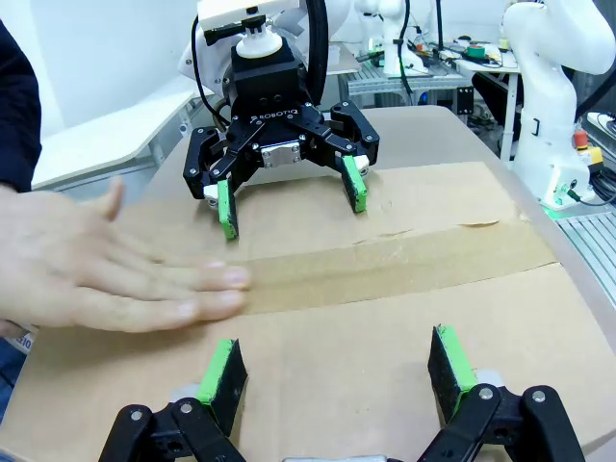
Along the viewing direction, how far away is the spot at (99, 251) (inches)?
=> 6.3
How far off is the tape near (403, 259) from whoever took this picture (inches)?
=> 8.0
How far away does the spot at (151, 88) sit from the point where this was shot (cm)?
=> 215.5
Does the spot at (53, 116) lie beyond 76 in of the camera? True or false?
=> False.
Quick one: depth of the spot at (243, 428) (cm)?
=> 12.7
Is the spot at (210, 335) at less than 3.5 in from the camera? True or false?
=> False.
